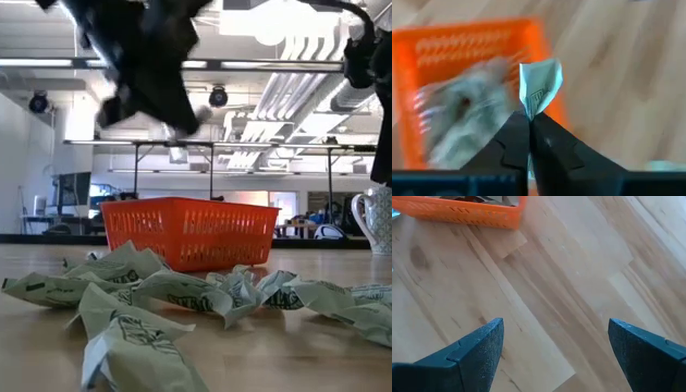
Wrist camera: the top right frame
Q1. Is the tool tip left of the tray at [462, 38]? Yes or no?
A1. no

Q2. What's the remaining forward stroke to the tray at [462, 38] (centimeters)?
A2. 9.5

